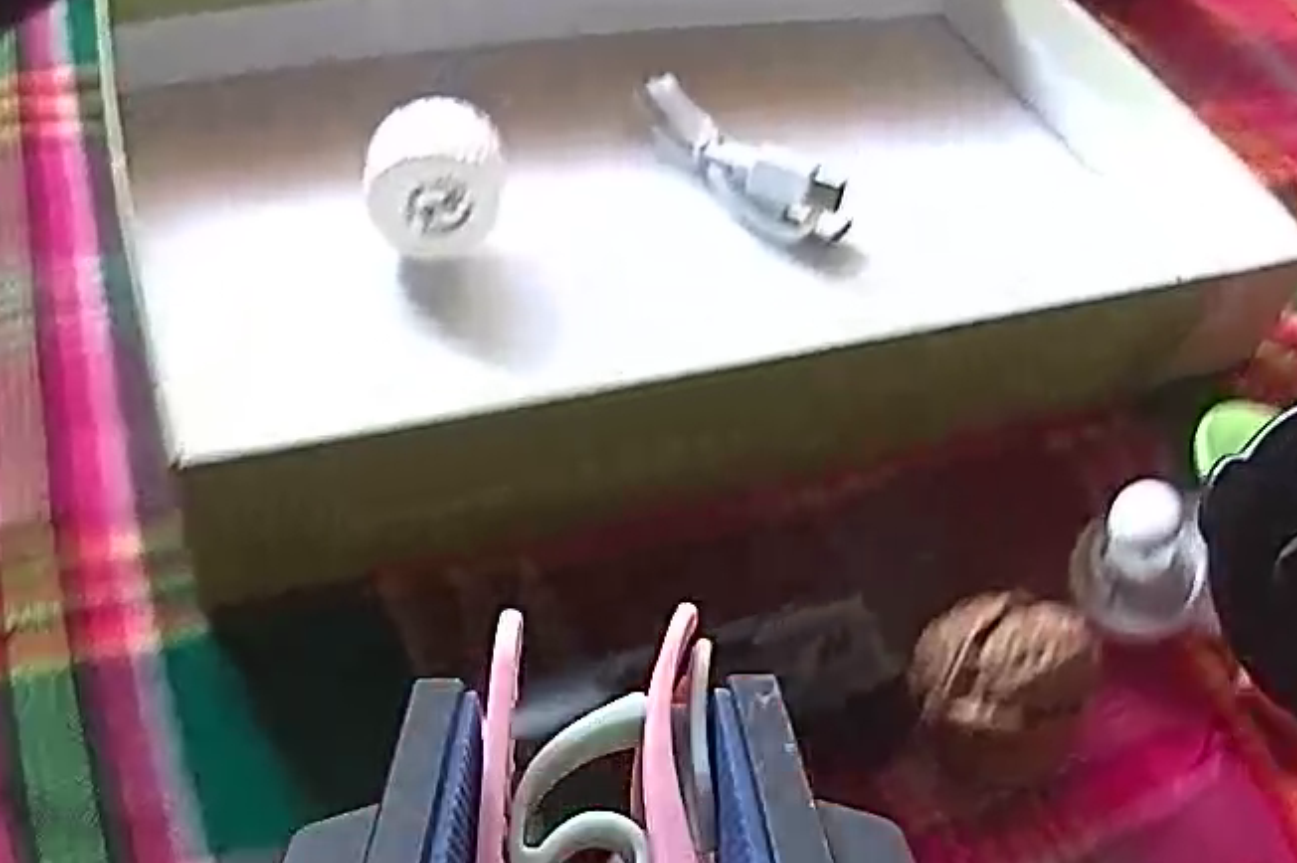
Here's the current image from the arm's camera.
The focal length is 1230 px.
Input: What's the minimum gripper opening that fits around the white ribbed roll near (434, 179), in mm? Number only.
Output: 27
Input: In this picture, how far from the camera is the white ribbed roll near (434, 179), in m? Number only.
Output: 0.229
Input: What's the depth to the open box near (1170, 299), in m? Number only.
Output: 0.223
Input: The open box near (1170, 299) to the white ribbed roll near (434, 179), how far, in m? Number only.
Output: 0.146
